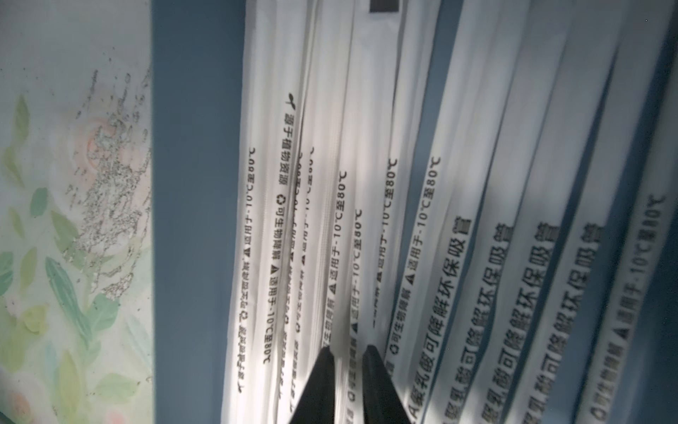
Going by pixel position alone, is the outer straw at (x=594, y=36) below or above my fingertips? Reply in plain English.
In the photo, the outer straw at (x=594, y=36) is above the fingertips.
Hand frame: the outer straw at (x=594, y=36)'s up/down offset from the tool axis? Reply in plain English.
In the gripper frame, the vertical correction needed to align with the outer straw at (x=594, y=36) is 10 cm up.
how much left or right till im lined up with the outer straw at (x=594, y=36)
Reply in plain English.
The lateral offset of the outer straw at (x=594, y=36) from the gripper fingertips is 8 cm right.
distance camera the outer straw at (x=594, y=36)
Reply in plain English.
In camera coordinates, the outer straw at (x=594, y=36) has a depth of 7 cm.
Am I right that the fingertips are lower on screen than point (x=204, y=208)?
Yes.
